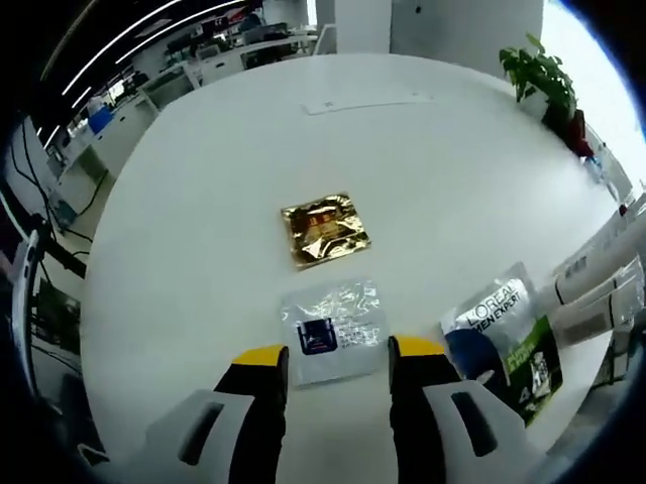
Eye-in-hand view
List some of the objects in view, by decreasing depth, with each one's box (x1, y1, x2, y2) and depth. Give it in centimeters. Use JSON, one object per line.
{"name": "gold foil packet", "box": [281, 193, 370, 269], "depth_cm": 18.0}
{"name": "clear plastic packet", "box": [281, 279, 390, 386], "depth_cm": 13.9}

